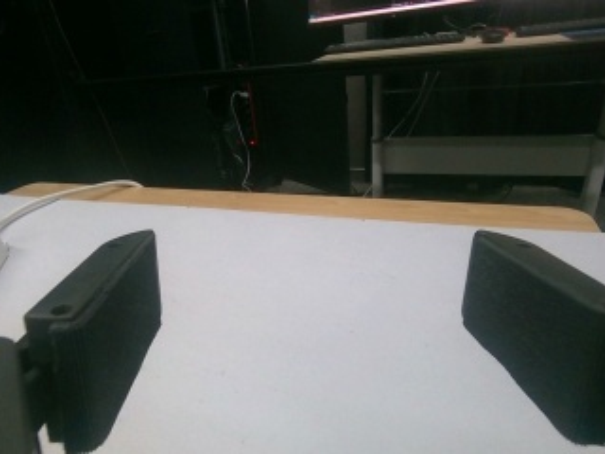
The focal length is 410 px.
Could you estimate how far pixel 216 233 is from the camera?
0.406 m

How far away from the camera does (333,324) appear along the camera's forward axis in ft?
0.886

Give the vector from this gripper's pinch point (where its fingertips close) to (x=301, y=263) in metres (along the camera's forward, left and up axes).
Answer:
(0.230, 0.000, -0.024)

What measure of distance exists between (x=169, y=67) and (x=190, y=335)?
5.251 feet

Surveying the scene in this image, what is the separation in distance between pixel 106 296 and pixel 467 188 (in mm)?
2263

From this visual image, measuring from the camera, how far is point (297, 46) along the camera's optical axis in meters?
2.029

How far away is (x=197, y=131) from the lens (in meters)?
1.725

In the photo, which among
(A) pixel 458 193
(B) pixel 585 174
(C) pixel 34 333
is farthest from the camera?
(A) pixel 458 193

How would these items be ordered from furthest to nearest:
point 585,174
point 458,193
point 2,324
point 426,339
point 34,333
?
1. point 458,193
2. point 585,174
3. point 2,324
4. point 426,339
5. point 34,333

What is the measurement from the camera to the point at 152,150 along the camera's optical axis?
5.428 feet

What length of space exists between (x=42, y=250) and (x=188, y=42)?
1405mm

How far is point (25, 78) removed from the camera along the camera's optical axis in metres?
1.376

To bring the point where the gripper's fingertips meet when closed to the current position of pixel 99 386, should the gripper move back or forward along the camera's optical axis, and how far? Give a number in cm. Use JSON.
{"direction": "back", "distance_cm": 4.8}

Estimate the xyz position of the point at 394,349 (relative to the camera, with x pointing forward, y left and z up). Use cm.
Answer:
(24.6, -5.3, -7.2)

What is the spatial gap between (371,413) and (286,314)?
0.304ft

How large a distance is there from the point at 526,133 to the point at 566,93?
22.1cm

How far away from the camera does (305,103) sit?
2.120 metres

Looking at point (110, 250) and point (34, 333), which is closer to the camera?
point (34, 333)

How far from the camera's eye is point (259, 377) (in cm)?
23.1

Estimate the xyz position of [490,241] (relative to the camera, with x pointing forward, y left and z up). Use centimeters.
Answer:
(10.3, -4.5, -0.3)

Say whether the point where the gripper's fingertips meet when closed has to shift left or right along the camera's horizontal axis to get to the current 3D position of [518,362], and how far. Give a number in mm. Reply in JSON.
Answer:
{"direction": "right", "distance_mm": 48}

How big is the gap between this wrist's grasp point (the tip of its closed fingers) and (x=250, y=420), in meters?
0.132

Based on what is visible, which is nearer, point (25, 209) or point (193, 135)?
point (25, 209)

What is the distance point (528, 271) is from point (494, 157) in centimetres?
181.8

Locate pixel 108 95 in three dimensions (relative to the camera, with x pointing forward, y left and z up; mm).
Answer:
(1513, 745, 506)

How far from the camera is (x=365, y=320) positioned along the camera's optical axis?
0.271m
